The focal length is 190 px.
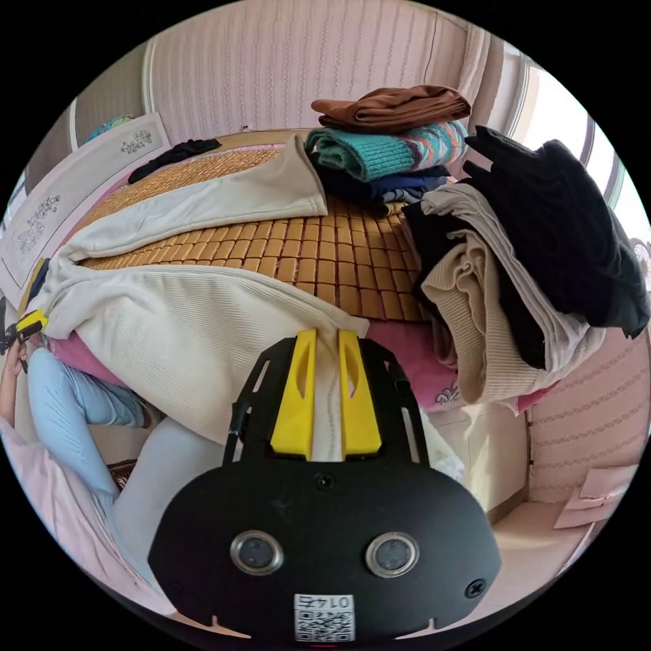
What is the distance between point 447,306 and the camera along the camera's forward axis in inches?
5.45

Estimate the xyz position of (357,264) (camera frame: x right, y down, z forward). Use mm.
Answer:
(36, -82, 218)

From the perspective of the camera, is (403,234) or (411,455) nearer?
(411,455)

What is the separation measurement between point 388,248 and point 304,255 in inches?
4.51

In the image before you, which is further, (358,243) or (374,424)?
(358,243)

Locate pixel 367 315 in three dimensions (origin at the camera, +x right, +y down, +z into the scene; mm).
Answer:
(40, -17, 184)

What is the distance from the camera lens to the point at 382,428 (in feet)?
0.207

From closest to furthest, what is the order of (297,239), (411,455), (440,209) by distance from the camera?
(411,455) < (440,209) < (297,239)

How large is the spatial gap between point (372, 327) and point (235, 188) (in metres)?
0.372

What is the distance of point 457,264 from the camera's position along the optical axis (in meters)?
0.136

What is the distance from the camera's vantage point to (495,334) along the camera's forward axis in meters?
0.114

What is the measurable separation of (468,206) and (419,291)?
0.103 meters

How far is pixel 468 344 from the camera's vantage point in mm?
131

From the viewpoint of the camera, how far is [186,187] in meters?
0.304

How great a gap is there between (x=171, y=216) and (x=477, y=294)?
46.6 cm

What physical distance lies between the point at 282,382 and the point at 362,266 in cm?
17.9

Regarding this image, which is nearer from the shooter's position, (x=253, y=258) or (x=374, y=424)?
(x=374, y=424)

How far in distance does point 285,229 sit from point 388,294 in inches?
6.47

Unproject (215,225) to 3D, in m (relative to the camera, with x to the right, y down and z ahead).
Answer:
(-0.171, -0.163, 0.234)

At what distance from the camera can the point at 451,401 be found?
189 millimetres

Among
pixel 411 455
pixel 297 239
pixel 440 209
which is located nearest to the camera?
pixel 411 455

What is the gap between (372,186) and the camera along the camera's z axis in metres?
0.220

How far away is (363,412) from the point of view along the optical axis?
0.069 m
